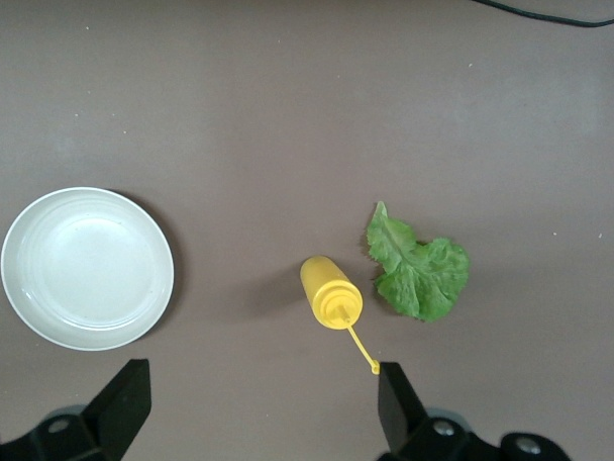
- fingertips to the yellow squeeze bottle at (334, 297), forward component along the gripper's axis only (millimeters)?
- Roughly 191 millimetres.
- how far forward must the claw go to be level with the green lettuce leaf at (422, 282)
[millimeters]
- 332 millimetres.
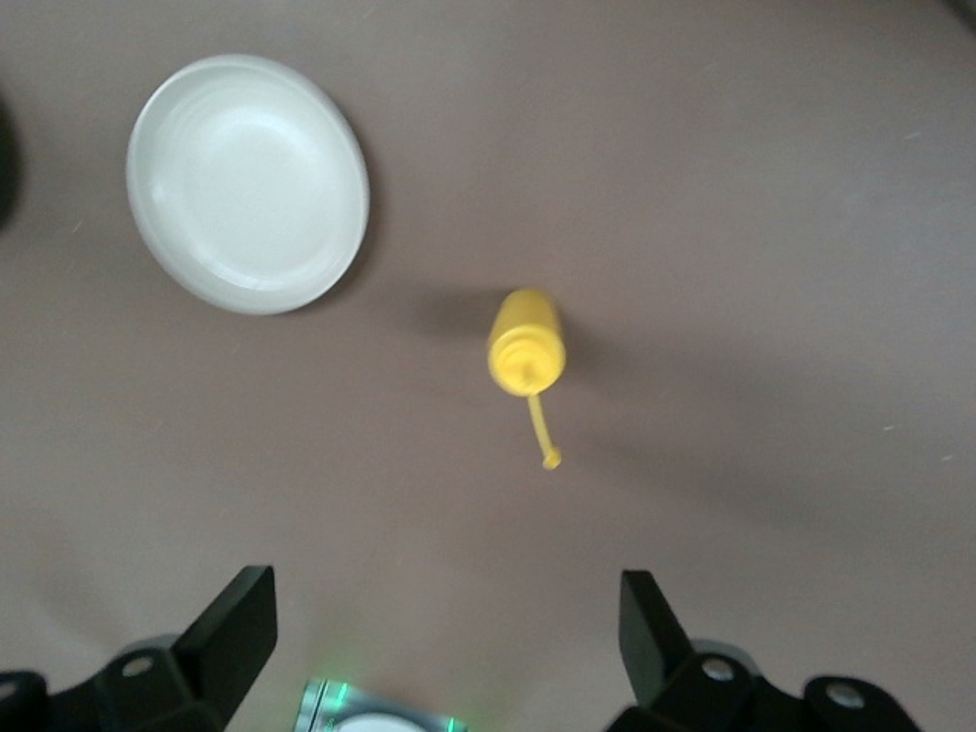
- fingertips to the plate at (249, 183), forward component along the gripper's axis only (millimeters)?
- Roughly 364 millimetres.
